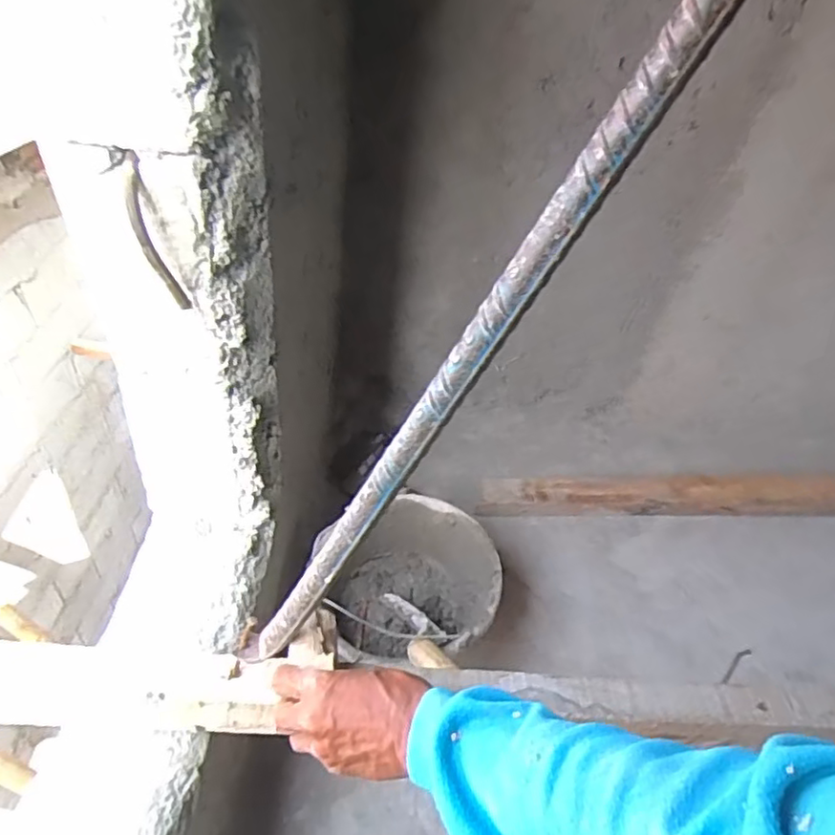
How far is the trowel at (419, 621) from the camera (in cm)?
74.9
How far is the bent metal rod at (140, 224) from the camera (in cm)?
46.9
